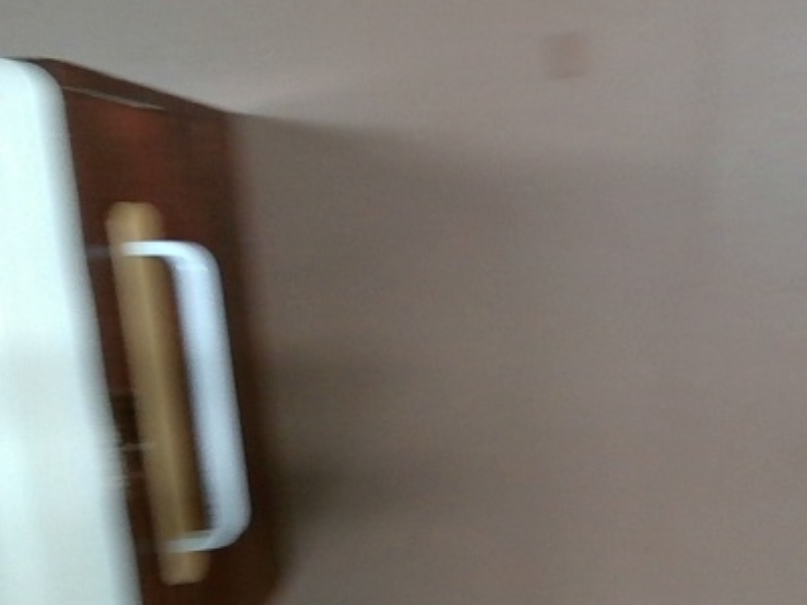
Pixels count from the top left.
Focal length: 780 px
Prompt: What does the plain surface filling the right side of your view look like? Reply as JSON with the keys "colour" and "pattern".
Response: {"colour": "greyish pink", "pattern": "mostly plain"}

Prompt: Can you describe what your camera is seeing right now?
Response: The view is blurry, with a dark reddish-brown object on the left that has a white, handle-shaped bar and a tan rod running alongside each other. A smooth white shape fills the left edge. The rest is a plain, greyish-pink surface with soft shadows.

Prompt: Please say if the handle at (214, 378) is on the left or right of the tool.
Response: Left

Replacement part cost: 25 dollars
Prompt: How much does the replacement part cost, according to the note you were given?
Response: The replacement part costs 25 dollars.

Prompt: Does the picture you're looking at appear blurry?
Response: Yes, the picture is blurry.

